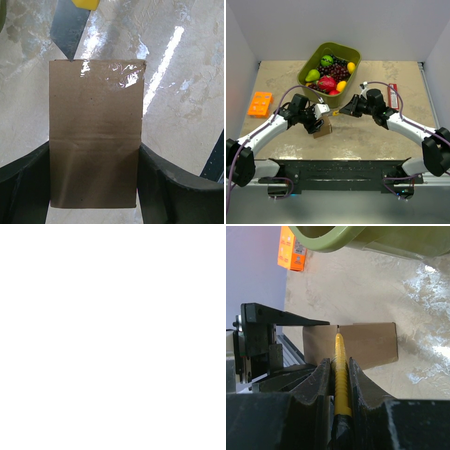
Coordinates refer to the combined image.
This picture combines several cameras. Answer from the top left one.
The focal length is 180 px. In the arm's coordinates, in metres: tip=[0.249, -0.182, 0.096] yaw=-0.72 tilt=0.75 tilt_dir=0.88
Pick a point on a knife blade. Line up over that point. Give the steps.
Knife blade: pixel (67, 32)
Where the gripper would land: (95, 143)
Gap right in the picture ≈ -0.014 m
Gap up in the picture ≈ 0.075 m
Picture right, in the arm's axes = (cos(yaw), sin(yaw)) = (cos(-0.72), sin(-0.72)) = (0.752, -0.659)
Picture up, in the arm's axes = (-sin(yaw), cos(yaw)) = (0.659, 0.752)
Move = gap right × picture right + gap up × picture up = -0.014 × (0.752, -0.659) + 0.075 × (0.659, 0.752) = (0.039, 0.066) m
Target = tip + move = (0.249, -0.182) + (0.039, 0.066) = (0.288, -0.116) m
Length of the move = √(0.039² + 0.066²) = 0.077 m
Lined up already (within 0.02 m)? 0.077 ≥ 0.02, so no
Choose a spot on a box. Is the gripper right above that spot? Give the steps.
Box: pixel (95, 121)
Where the gripper would land: (95, 143)
Gap right in the picture ≈ 0.002 m
Gap up in the picture ≈ 0.022 m
Picture right, in the arm's axes = (cos(yaw), sin(yaw)) = (cos(-0.72), sin(-0.72)) = (0.752, -0.659)
Picture up, in the arm's axes = (-sin(yaw), cos(yaw)) = (0.659, 0.752)
Move = gap right × picture right + gap up × picture up = 0.002 × (0.752, -0.659) + 0.022 × (0.659, 0.752) = (0.016, 0.015) m
Target = tip + move = (0.249, -0.182) + (0.016, 0.015) = (0.265, -0.167) m
Length of the move = √(0.016² + 0.015²) = 0.022 m
Lined up (within 0.02 m)? 0.022 ≥ 0.02, so no
